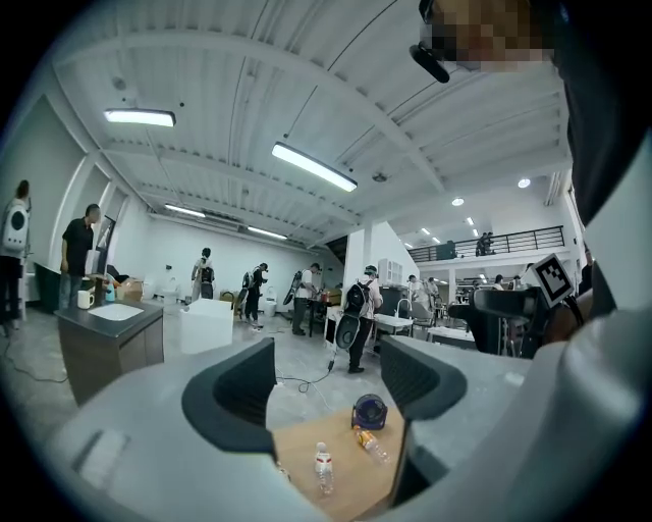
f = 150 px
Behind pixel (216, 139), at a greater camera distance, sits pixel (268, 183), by 0.9 meters.
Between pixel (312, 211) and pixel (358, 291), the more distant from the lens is pixel (312, 211).
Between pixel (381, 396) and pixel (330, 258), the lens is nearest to pixel (381, 396).
